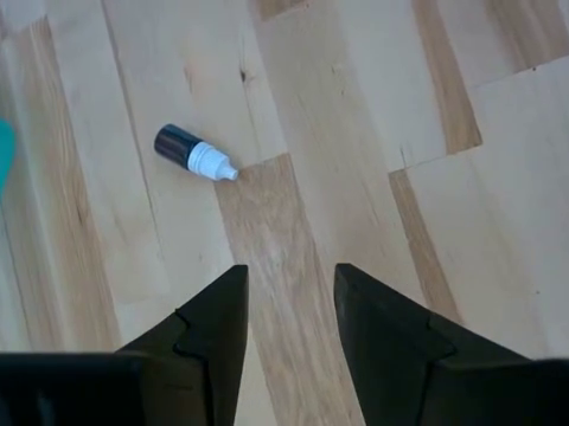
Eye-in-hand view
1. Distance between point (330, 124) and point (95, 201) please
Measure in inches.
6.0 inches
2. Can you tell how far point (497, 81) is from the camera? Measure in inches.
7.0 inches
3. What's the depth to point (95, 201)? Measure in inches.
9.3 inches
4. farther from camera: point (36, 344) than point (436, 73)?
Yes
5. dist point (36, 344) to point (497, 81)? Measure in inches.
12.3 inches
